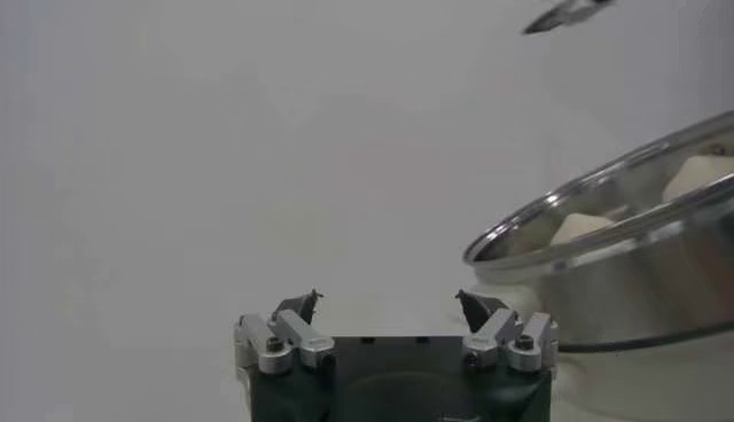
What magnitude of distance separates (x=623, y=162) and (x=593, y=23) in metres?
0.401

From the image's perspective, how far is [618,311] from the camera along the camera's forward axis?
0.216 m

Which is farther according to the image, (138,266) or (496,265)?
(138,266)

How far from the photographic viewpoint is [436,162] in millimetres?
629

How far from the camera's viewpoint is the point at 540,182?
647 mm

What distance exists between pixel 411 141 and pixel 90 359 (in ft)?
1.940

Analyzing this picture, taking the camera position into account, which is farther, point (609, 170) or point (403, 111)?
point (403, 111)

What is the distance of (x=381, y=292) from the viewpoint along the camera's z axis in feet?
2.002

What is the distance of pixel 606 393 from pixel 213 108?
1.935 ft

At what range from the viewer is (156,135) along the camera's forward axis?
1.867 ft

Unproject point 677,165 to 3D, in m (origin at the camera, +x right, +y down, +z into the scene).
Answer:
(0.320, -0.049, 0.387)

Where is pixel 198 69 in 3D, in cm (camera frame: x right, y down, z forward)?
(-26.3, -22.1, 58.0)

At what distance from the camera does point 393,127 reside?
2.038 ft

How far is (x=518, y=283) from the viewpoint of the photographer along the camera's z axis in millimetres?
258

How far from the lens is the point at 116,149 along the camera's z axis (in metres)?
0.562

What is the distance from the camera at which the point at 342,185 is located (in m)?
0.607

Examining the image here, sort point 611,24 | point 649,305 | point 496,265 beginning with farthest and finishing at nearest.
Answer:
1. point 611,24
2. point 496,265
3. point 649,305

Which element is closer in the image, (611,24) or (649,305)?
(649,305)

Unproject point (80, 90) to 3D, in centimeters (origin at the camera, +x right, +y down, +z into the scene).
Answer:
(-42.7, -18.1, 55.3)

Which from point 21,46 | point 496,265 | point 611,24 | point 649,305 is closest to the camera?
point 649,305

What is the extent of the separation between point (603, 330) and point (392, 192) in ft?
1.375

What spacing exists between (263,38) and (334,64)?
4.69 inches

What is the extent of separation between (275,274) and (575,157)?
0.545 m
